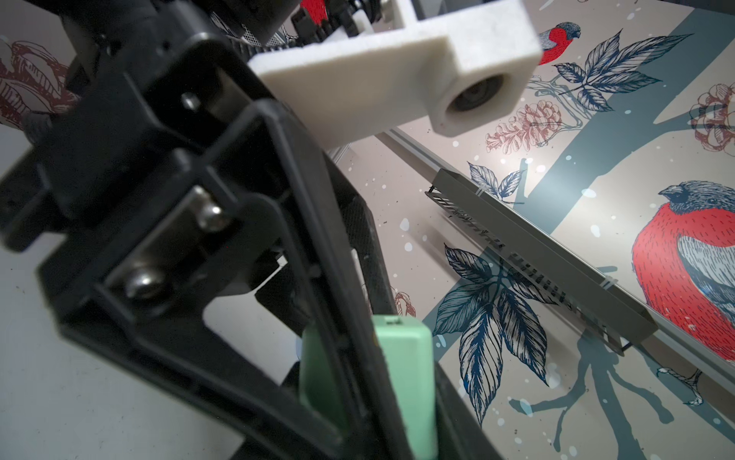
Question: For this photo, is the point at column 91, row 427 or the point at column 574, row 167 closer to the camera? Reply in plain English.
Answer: Between the point at column 574, row 167 and the point at column 91, row 427, the nearer to the camera turns out to be the point at column 91, row 427.

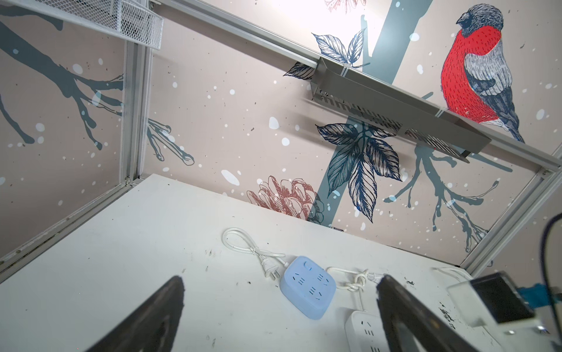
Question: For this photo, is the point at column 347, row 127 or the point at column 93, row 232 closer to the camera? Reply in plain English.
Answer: Between the point at column 93, row 232 and the point at column 347, row 127, the nearer to the camera turns out to be the point at column 93, row 232.

